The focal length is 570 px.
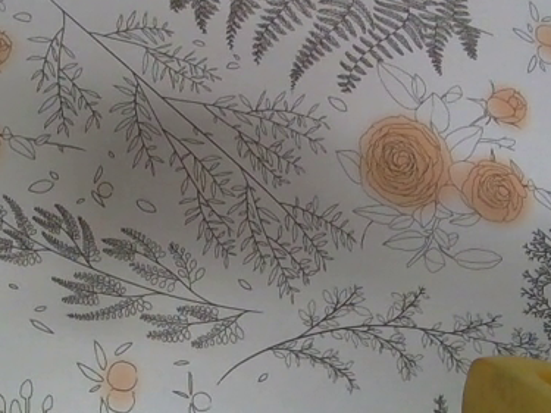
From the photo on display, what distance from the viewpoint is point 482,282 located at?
0.789 feet

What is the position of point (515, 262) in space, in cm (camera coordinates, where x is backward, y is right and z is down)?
(-24.6, 9.7, 2.2)

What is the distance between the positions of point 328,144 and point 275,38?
0.166 ft

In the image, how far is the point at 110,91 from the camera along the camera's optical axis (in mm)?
220

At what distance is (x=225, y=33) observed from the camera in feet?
0.774

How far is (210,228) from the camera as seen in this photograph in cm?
21.9

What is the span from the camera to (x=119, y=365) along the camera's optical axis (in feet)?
0.661

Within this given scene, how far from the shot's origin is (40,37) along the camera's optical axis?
0.217 meters

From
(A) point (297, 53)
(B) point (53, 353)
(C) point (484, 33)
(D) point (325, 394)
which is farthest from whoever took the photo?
(C) point (484, 33)

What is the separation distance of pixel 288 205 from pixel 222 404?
3.07 inches

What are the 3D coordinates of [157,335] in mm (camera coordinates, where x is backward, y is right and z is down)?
(-207, -43, 47)

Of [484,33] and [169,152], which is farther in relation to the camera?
[484,33]

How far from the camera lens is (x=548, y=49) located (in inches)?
10.71

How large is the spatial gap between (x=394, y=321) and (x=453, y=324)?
0.079 ft

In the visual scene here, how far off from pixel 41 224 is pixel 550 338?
20.3 cm

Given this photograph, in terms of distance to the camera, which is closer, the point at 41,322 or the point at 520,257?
the point at 41,322

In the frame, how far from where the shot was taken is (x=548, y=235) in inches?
9.92

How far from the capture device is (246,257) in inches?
8.65

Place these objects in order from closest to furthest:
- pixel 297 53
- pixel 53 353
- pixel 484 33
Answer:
1. pixel 53 353
2. pixel 297 53
3. pixel 484 33

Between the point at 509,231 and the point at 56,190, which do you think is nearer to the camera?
the point at 56,190

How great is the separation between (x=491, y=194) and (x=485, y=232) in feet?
0.055

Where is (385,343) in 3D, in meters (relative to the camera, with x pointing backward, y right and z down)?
(-0.226, 0.041, 0.052)

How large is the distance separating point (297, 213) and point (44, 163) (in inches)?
3.90
